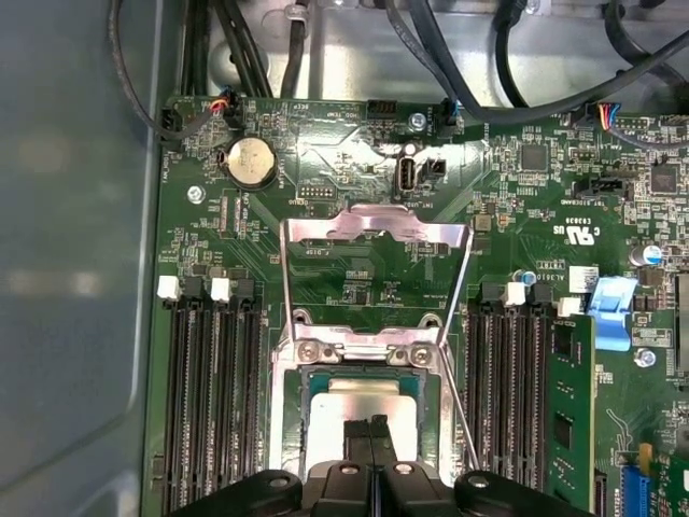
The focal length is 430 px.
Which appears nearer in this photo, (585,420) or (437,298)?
(585,420)

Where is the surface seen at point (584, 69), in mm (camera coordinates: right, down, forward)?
(116, -93, 203)

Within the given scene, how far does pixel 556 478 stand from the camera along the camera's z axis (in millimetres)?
166

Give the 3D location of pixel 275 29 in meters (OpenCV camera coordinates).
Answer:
(-0.033, -0.114, 0.207)

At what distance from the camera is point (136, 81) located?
0.164 meters

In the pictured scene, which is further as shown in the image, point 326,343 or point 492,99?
point 492,99

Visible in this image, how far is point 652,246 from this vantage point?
0.175m

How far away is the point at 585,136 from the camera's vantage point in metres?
0.187

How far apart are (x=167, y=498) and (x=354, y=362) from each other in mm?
95

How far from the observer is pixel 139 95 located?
0.168m

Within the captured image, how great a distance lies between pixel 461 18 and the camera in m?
0.204

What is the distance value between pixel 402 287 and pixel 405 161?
0.052 m

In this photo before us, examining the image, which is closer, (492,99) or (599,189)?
(599,189)

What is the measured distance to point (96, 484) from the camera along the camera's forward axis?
0.147 meters

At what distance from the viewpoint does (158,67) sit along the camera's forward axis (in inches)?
7.12

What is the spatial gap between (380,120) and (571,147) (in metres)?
0.085

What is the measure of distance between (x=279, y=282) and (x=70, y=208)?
0.081m

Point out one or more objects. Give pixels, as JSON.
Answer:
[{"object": "cpu cover", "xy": [376, 229]}]
